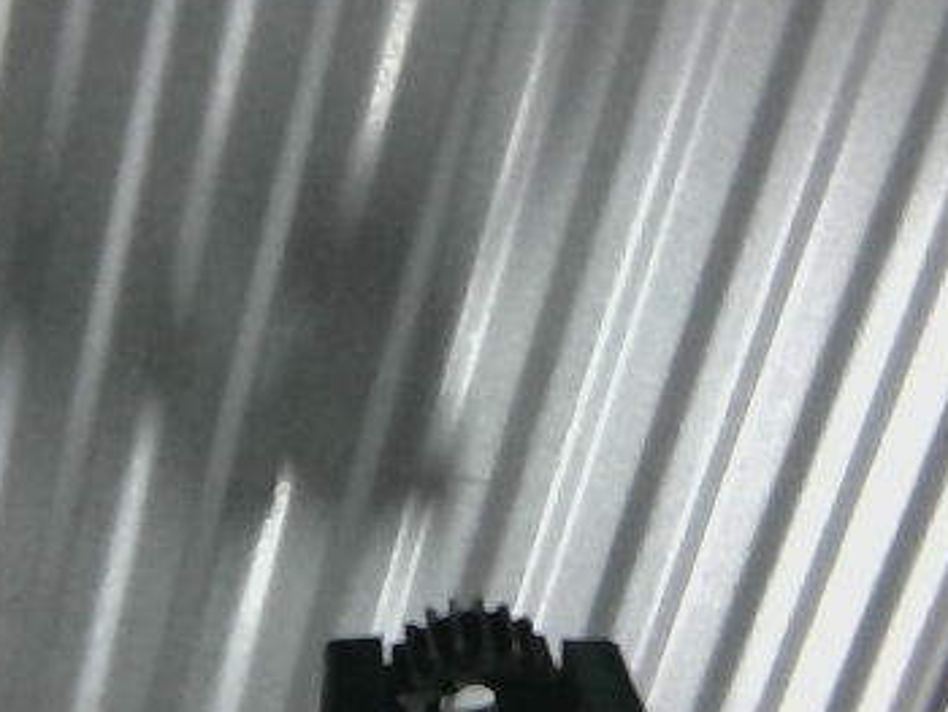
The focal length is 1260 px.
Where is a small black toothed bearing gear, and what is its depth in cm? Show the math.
Location: (472, 672)
Opposite edges: (393, 707), (555, 695)
Size in pixels = sqrt((555 - 393)**2 + (707 - 695)**2) = 162 px
Actual size ~ 1.8 cm
Distance from the camera = focal length * actual size / size in pixels = 1260 * 1.8 / 162 = 14.0 cm
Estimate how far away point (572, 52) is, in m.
0.164
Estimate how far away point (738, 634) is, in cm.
18.6
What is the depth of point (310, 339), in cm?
17.2
